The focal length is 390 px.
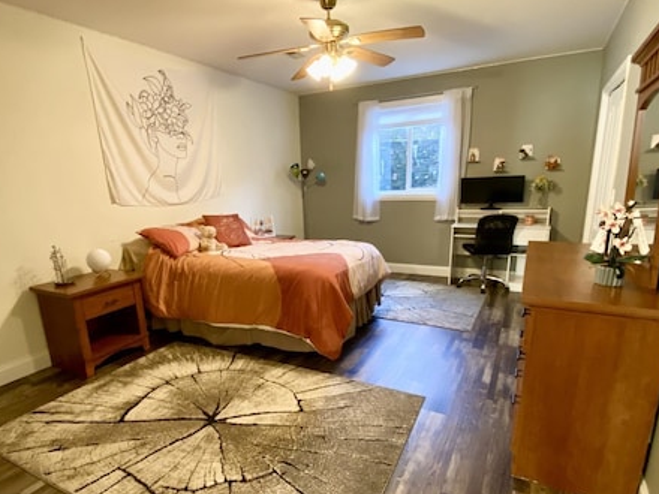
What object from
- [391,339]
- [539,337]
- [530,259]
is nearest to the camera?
[539,337]

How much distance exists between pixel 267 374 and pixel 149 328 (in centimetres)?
138

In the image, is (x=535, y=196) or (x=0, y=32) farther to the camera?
(x=535, y=196)

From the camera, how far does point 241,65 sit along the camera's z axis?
4.24 meters

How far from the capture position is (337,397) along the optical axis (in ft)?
7.60

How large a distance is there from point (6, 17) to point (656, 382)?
13.3 feet

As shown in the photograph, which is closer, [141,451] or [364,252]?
[141,451]

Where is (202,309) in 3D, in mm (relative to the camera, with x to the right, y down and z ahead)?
(-1018, 506, 3024)

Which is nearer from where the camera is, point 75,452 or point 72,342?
point 75,452

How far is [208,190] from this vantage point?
13.9ft

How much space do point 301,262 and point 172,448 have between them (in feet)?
4.95

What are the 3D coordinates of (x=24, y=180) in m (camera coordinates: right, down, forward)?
(-2.14, -0.45, 2.68)

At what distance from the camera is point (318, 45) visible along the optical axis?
2.90 metres

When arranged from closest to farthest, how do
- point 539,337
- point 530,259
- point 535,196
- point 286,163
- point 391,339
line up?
point 539,337 < point 530,259 < point 391,339 < point 535,196 < point 286,163

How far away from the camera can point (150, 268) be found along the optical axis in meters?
3.15

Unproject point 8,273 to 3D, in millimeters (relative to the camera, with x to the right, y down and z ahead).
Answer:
(-2218, 188, 2573)

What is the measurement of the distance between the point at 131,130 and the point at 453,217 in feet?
12.1

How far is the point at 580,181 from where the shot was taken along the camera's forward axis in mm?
4429

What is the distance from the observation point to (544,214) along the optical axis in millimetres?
4522

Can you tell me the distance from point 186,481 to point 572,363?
1.71 metres

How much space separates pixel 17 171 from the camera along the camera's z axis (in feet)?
8.65

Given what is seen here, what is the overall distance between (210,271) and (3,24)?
2080mm

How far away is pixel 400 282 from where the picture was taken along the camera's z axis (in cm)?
497
